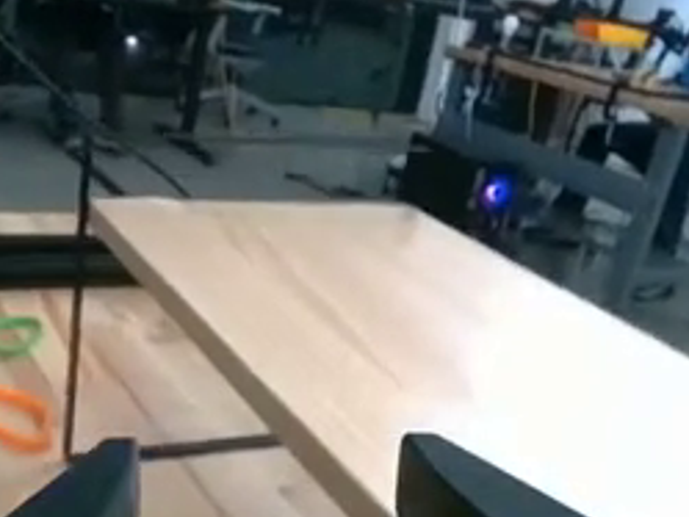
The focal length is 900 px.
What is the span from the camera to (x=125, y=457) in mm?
94

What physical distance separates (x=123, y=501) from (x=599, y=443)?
0.773 ft

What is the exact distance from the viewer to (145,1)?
13.096 ft

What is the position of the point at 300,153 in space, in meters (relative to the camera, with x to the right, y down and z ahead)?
(-0.224, -0.492, 4.349)

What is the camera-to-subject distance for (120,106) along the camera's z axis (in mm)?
4174

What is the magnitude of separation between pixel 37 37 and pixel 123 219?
391.5cm

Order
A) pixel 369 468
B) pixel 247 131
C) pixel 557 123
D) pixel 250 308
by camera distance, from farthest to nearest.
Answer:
1. pixel 247 131
2. pixel 557 123
3. pixel 250 308
4. pixel 369 468

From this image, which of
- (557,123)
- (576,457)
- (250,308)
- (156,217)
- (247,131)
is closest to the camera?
(576,457)

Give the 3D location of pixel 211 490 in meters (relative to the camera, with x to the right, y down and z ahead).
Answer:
(-0.072, 0.125, 0.475)

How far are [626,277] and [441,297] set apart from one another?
2.99 m

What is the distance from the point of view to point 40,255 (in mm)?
711

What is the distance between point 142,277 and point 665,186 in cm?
296.8

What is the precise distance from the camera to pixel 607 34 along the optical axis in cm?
335.0

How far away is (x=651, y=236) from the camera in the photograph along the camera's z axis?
3.25m

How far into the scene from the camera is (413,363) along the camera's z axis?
12.93 inches

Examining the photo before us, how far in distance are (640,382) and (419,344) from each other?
0.08m

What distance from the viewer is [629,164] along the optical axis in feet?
10.80

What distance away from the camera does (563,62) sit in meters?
3.42

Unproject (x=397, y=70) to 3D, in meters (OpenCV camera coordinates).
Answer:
(0.247, -0.956, 4.823)

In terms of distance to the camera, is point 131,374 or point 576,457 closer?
point 576,457

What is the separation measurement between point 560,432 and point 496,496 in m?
0.22

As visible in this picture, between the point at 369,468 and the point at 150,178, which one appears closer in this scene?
the point at 369,468

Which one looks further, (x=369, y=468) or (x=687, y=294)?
(x=687, y=294)
